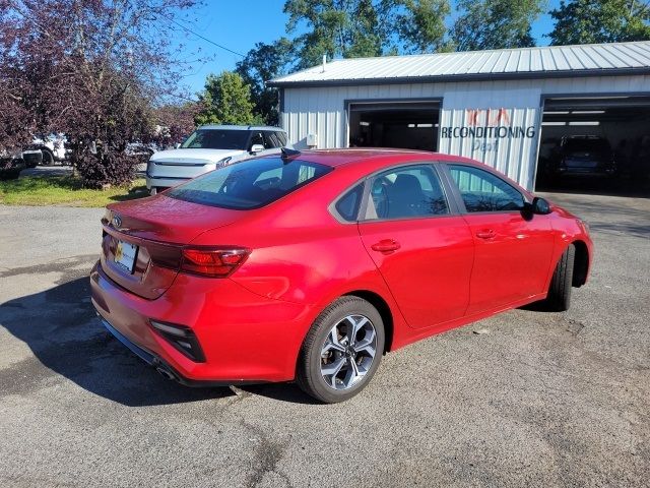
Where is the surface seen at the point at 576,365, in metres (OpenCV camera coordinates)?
(1.95, 0.94, 3.78)

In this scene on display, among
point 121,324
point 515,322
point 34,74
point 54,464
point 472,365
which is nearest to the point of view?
point 54,464

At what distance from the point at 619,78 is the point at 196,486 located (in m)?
14.7

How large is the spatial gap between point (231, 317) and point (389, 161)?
165 centimetres

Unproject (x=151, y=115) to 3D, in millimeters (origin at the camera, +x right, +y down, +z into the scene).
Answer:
(-4951, -3673, 13953)

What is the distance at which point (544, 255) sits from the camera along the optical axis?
4379mm

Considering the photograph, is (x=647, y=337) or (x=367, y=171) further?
(x=647, y=337)

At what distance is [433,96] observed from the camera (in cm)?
1473

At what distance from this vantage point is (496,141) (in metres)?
14.3

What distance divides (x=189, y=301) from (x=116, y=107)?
12.4m

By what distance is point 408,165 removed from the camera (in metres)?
3.65

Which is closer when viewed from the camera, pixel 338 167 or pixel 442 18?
pixel 338 167

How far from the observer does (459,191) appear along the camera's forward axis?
3867 millimetres

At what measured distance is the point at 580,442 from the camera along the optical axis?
2.81 metres

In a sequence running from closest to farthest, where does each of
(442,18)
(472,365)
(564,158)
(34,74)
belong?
(472,365)
(34,74)
(564,158)
(442,18)

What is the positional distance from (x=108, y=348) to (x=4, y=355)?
739 mm

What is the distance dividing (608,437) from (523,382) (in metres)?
0.69

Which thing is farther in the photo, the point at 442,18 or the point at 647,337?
the point at 442,18

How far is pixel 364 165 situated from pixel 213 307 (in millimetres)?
1456

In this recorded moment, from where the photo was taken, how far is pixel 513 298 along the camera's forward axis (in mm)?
4250

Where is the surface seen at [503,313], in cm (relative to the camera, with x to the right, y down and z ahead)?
(179, 70, 489)

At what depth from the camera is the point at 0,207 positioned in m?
11.1

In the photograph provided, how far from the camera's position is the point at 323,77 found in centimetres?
1609
